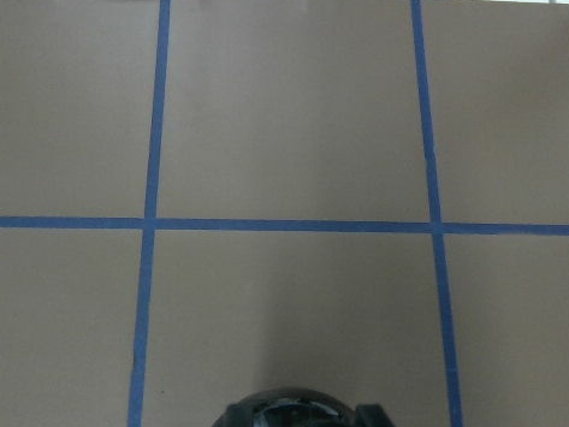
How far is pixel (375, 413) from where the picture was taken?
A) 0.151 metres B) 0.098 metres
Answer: A)
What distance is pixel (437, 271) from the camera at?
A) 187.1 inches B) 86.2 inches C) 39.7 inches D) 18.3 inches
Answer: D)
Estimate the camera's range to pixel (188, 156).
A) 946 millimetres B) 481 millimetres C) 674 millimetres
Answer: B)
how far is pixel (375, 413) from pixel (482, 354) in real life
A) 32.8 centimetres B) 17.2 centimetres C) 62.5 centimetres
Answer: A)
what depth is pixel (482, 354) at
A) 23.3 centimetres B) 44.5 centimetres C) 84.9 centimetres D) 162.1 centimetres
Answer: B)
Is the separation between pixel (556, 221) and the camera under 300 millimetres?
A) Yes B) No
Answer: B)
